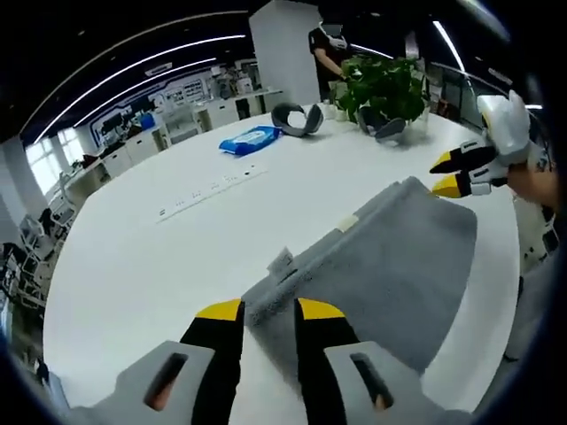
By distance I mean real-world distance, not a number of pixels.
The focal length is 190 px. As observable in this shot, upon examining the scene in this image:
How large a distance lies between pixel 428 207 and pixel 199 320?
13.70 inches

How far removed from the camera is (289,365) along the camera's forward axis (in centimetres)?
12.9

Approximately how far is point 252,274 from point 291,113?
873 mm

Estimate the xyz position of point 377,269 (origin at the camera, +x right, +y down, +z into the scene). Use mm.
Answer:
(116, 62, 188)

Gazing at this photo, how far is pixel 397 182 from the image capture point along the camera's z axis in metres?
0.308

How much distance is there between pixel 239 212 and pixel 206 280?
0.127m

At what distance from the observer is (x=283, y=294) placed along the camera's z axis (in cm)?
18.2

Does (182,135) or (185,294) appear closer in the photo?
(185,294)

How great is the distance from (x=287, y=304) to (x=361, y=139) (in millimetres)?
514

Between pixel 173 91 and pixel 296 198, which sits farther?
pixel 173 91

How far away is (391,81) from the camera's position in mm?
385

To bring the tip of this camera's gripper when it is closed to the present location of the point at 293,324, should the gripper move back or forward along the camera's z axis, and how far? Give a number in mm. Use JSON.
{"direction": "forward", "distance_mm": 35}

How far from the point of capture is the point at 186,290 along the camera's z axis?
203 millimetres

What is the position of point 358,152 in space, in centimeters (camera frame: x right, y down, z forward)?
(20.5, -16.0, 42.7)

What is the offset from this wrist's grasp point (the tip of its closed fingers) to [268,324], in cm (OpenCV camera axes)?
(-0.6, 5.6, 3.8)

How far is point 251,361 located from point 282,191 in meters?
0.270

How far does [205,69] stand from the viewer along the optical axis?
408.6 centimetres

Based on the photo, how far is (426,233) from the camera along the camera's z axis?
0.685 feet

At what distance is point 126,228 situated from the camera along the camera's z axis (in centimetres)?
32.1

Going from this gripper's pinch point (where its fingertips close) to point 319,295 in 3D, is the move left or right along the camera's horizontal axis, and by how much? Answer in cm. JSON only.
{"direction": "right", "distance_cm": 4.6}

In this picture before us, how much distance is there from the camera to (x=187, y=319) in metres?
0.174

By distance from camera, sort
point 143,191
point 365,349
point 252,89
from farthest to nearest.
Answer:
1. point 252,89
2. point 143,191
3. point 365,349

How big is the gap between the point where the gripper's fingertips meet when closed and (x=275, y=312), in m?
0.065

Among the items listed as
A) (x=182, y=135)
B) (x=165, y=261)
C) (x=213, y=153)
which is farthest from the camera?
(x=182, y=135)

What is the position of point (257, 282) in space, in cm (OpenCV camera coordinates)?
(-2.3, 7.6, 20.6)

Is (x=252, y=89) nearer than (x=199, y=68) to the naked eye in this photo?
Yes

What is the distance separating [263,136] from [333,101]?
0.318 m
